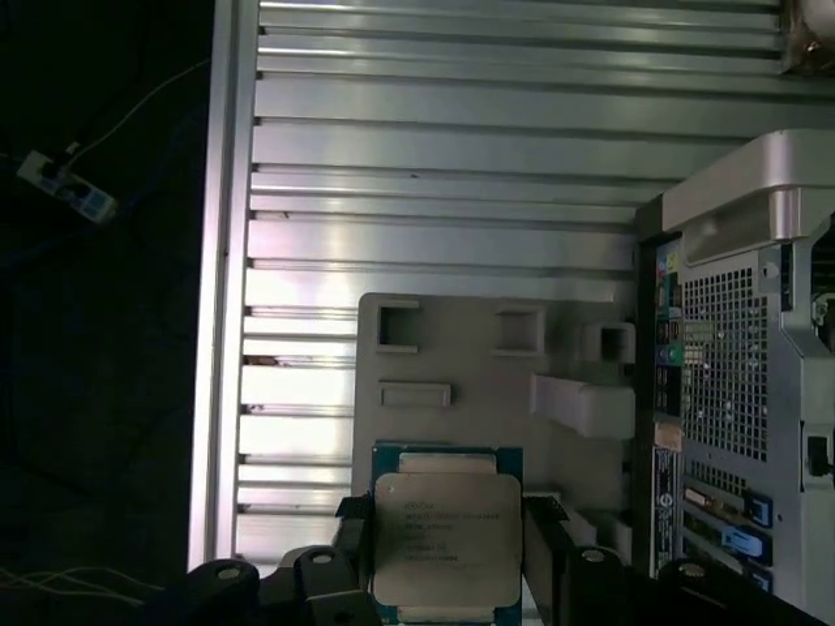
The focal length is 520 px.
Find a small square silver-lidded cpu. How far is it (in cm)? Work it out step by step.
Location: (448, 547)
Opposite edges: (376, 540), (521, 540)
Span in pixels = 521 − 376 = 145 px
Physical span ≈ 4.0 cm
Depth = focal length × physical span / span in pixels = 520 × 4.0 / 145 = 14.3 cm
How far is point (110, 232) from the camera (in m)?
1.231
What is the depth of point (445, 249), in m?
0.427
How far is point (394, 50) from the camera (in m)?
0.435
